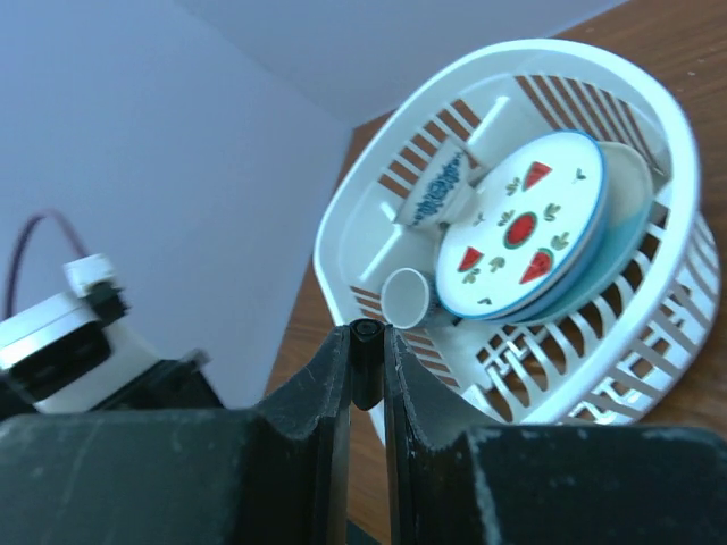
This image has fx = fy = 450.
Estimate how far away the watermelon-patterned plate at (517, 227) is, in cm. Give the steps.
Real size: about 19.7 cm
Edge pixels: (444, 305), (600, 150)
Apparent size = sqrt((600 - 444)^2 + (305 - 150)^2) = 220 px
Depth = focal length * real size / apparent size = 450 * 19.7 / 220 = 40.3 cm
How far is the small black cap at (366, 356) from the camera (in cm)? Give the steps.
Real size: about 2.9 cm
Edge pixels: (366, 318), (366, 410)
Apparent size = 410 - 318 = 92 px
Depth = focal length * real size / apparent size = 450 * 2.9 / 92 = 14.2 cm
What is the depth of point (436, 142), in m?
0.557
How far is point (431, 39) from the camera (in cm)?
70.4
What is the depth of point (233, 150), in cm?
87.7
